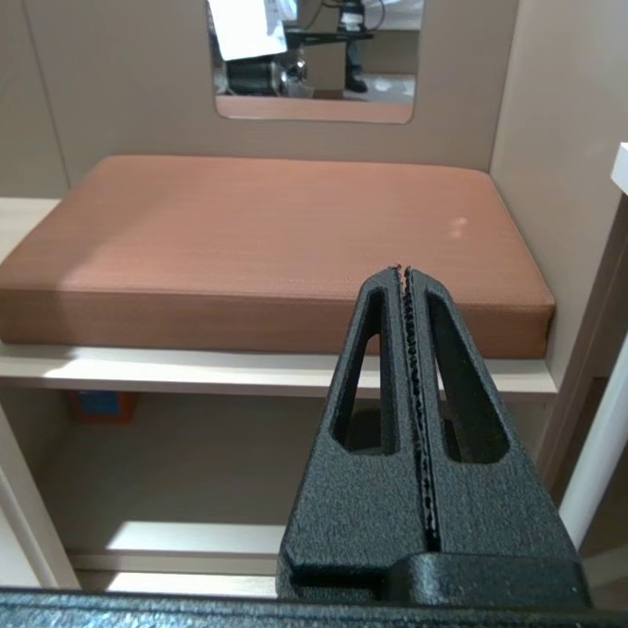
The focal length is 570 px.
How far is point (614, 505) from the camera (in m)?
1.03
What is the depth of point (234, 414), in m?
1.08
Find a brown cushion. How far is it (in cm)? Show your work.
Location: (275, 235)
Edges: (16, 248), (535, 262)
Size in pixels = √((535 - 16)² + (262 - 248)²) = 519 px
Physical size ≈ 67.1 cm
Depth = focal length × physical size / size in pixels = 570 × 67.1 / 519 = 73.7 cm
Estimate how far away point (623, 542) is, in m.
0.97
